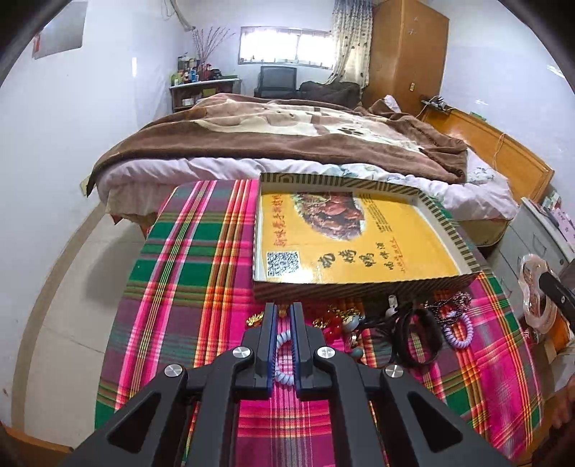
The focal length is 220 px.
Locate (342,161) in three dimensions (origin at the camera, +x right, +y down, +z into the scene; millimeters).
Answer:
(182, -284, 641)

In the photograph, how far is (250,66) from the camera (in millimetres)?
1898

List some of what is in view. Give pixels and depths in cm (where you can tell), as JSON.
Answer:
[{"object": "box", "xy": [359, 287], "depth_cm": 21.3}, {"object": "coil bracelet", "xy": [283, 359]}]

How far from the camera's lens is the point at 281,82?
79.10 inches

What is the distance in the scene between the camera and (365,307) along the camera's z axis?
22.8cm

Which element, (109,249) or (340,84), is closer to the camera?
(109,249)

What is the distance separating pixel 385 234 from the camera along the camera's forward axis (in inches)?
12.37

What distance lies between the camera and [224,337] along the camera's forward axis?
193 millimetres

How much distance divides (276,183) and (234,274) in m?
0.20

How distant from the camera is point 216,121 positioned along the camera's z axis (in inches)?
28.92

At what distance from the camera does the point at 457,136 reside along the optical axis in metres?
1.22

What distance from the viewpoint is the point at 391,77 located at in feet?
4.65

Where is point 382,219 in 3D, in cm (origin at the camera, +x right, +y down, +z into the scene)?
(16.2, -5.4, 34.2)

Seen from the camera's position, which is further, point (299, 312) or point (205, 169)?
point (205, 169)

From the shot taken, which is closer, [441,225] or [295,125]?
[441,225]

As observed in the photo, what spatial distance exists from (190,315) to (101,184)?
2.123 feet

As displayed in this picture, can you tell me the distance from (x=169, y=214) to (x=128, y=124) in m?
1.66

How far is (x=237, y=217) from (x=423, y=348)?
0.995ft
